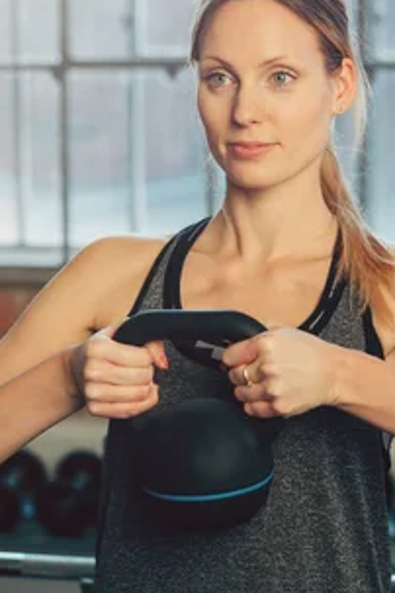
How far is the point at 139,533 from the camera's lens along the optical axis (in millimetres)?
940

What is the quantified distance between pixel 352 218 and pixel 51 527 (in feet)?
5.80

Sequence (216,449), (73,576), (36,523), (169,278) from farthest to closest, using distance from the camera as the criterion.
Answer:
(36,523)
(73,576)
(169,278)
(216,449)

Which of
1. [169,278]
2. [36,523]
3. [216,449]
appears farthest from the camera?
[36,523]

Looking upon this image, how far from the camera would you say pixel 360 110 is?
1081mm

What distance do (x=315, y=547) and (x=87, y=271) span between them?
266mm

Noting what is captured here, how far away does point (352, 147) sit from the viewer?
112 cm

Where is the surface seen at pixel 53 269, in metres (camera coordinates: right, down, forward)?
(-0.30, -0.06, 3.04)

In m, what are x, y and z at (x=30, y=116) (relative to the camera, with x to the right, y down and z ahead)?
(-0.36, -0.39, 3.15)

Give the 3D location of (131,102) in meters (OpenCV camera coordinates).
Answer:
(-0.14, -0.41, 3.09)

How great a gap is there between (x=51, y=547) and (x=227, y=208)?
172 cm

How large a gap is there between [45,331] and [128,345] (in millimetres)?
160

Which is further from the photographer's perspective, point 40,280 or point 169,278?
point 40,280

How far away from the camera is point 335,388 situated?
0.87m

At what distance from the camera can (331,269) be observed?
38.7 inches

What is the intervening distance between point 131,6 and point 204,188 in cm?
41

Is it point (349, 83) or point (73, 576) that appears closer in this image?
point (349, 83)

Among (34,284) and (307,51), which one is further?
(34,284)

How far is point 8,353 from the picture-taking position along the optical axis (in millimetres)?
1036

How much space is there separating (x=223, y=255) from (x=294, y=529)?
22cm

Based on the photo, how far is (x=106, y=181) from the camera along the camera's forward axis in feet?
10.2

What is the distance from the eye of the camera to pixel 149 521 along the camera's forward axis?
0.94m

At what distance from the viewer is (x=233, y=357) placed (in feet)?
2.81
